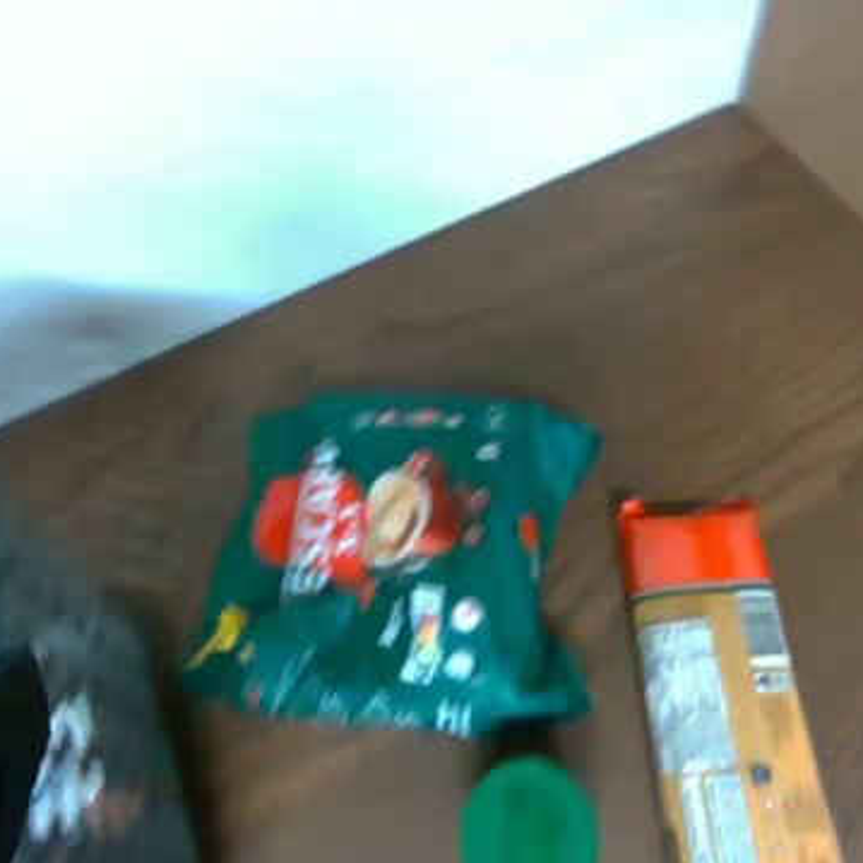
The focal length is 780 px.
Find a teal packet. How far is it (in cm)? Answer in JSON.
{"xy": [371, 621], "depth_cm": 42.5}
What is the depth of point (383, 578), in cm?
42.8
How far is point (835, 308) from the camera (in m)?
0.591
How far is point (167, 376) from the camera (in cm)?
60.5
